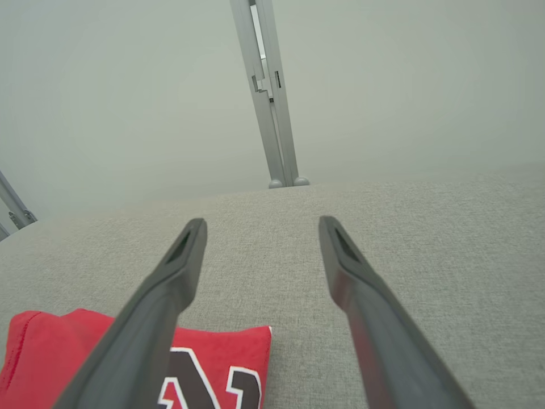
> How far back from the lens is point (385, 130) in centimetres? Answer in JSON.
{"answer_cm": 63.8}
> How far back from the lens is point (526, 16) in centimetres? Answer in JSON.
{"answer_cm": 49.7}
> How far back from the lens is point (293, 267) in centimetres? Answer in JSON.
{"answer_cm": 27.3}
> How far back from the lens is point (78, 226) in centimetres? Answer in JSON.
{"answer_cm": 46.1}
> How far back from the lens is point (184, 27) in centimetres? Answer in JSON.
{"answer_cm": 58.8}
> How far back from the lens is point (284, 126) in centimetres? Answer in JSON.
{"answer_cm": 67.4}
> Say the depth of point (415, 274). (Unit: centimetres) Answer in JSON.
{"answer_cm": 24.2}
